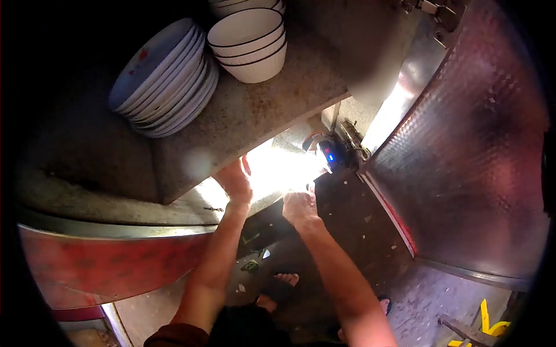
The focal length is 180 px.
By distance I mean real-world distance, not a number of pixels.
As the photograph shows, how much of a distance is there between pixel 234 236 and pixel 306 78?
331 millimetres

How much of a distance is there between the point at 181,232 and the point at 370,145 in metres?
0.415

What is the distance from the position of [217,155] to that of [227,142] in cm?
2.4

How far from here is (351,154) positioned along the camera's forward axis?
483mm

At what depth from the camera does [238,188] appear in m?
0.373

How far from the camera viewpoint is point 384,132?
0.936 ft

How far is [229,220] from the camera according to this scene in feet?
1.187

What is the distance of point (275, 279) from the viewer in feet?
1.787

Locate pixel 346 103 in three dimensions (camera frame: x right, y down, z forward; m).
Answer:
(0.145, -0.161, 0.379)

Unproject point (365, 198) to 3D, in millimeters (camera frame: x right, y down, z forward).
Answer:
(300, 98, 604)

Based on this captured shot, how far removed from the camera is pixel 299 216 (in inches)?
15.13

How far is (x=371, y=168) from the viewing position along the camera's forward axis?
44.8 cm

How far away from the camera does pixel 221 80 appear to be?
29.4 centimetres

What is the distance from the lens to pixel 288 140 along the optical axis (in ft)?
1.803

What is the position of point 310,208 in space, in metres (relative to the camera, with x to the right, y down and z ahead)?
(0.060, 0.084, 0.398)
